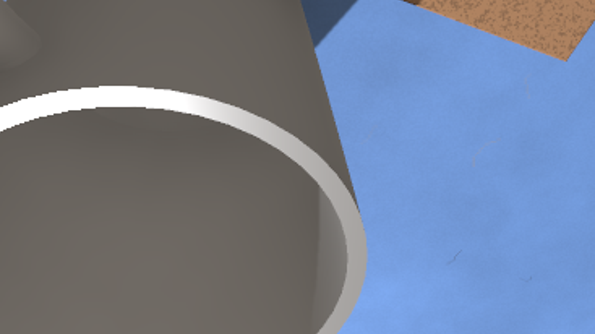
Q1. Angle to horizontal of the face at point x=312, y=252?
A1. ~86 degrees

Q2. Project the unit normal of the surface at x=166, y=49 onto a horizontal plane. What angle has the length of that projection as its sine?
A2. ~86 degrees

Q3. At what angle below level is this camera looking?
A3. ~50 degrees

